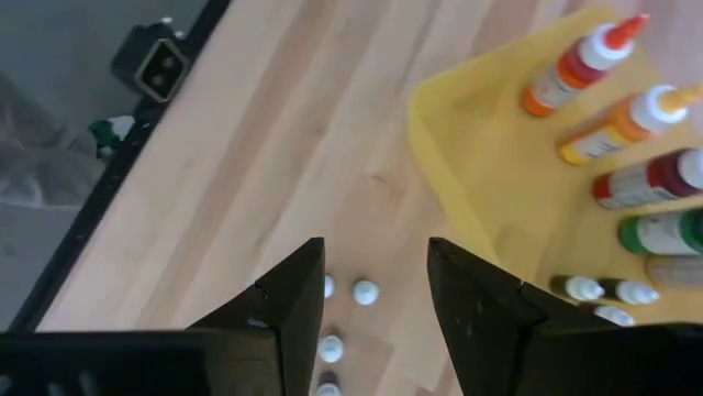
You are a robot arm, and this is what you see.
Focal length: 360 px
Q1. Suppose the fingertips of the gripper sit at the origin. Along the camera axes, x right, y down, z forward, where is the small bottle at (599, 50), in centimeters?
A1. (16.5, -12.1, 13.8)

